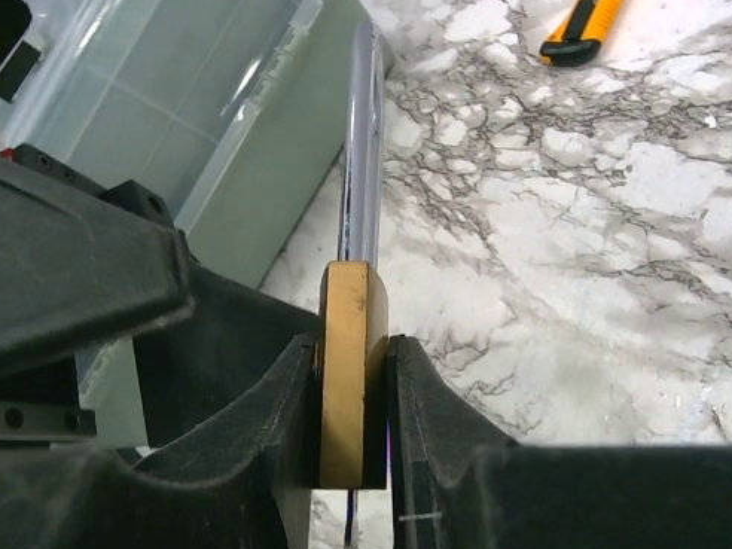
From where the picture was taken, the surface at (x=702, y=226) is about 31.2 cm away.
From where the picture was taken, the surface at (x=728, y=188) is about 31.0 cm away.
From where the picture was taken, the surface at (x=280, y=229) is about 48.7 cm away.
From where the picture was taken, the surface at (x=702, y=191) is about 31.7 cm away.
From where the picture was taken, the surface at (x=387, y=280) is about 42.8 cm away.
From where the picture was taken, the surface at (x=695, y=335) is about 29.8 cm away.
